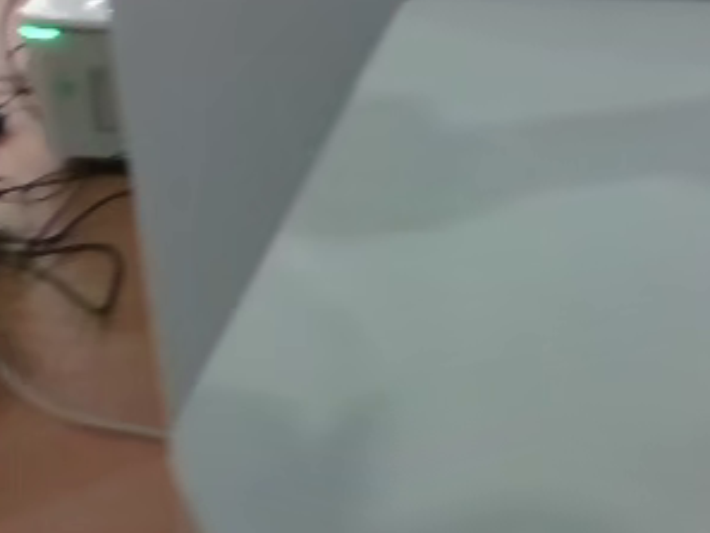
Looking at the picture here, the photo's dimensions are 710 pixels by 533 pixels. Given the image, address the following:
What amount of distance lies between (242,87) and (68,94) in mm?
1230

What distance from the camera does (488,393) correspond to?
1.338 feet

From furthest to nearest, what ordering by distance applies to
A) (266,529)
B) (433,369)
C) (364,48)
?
(364,48)
(433,369)
(266,529)

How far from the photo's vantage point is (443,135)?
1.828 feet

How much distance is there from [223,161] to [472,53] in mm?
212

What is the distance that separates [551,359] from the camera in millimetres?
422

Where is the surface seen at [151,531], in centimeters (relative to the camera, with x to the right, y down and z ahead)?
(-19.7, 25.8, 139.6)

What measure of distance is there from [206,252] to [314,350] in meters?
0.41

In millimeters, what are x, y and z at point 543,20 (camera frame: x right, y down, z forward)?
(85, -110, 659)

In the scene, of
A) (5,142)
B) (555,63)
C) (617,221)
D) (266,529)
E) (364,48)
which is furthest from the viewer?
(5,142)

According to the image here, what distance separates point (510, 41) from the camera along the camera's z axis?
0.64 metres

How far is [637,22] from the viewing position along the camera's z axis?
0.65 m

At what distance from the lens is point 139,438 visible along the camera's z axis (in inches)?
59.75

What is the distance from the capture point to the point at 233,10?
0.75 meters

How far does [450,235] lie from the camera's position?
48.8cm

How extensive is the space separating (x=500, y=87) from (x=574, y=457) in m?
0.25

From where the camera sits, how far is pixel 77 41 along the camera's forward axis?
1.91 m

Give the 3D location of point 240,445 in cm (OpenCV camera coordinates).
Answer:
(-3.1, 4.8, 38.6)

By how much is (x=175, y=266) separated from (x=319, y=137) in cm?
12.9

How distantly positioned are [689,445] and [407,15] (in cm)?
33.0

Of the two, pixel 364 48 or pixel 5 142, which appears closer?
pixel 364 48

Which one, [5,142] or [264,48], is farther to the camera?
[5,142]

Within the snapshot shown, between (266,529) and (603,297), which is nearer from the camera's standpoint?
(266,529)
